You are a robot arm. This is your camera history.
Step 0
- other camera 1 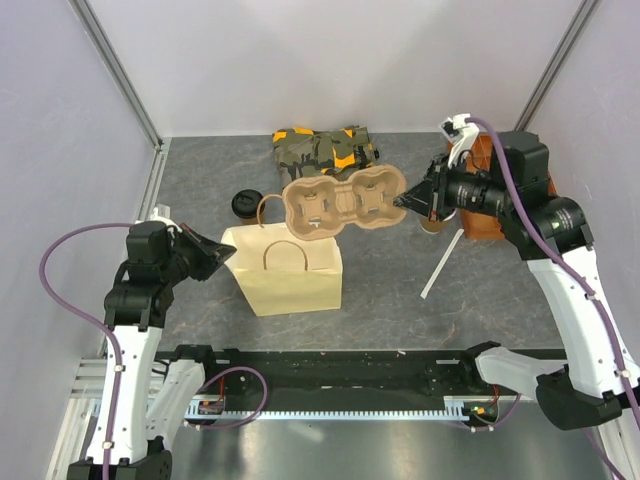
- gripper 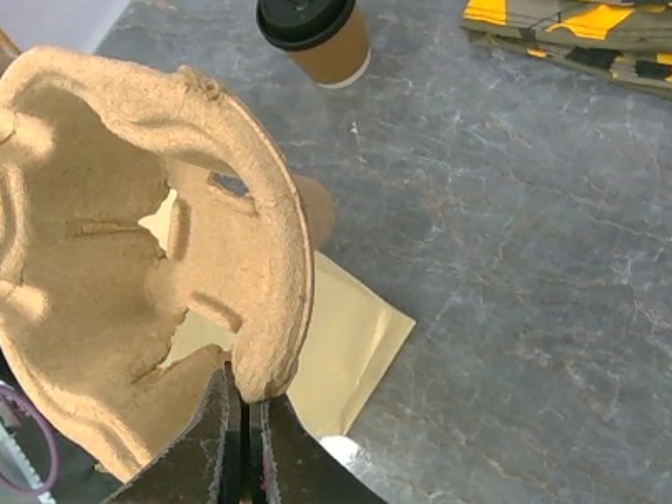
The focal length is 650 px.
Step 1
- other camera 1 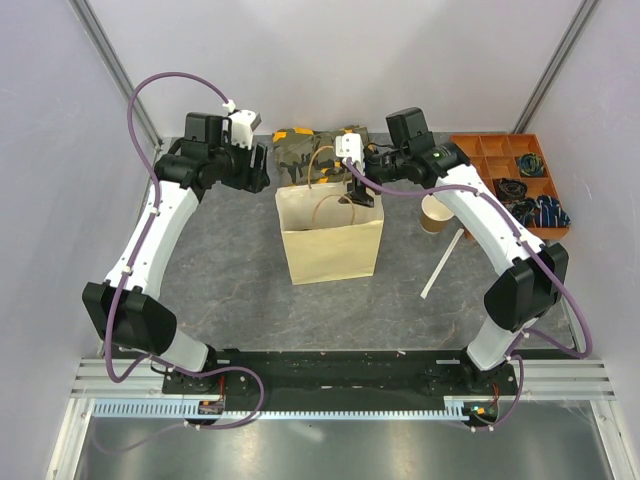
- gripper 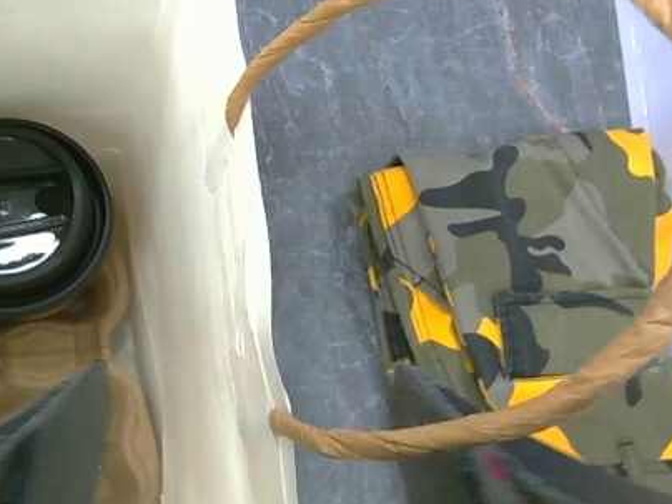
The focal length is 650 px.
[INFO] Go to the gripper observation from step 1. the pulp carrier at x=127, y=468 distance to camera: 334mm
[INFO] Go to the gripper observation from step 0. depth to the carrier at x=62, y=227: 170mm
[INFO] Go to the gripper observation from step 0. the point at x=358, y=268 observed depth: 567mm
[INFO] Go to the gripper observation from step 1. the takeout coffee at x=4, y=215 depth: 250mm
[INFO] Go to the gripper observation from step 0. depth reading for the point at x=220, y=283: 176mm
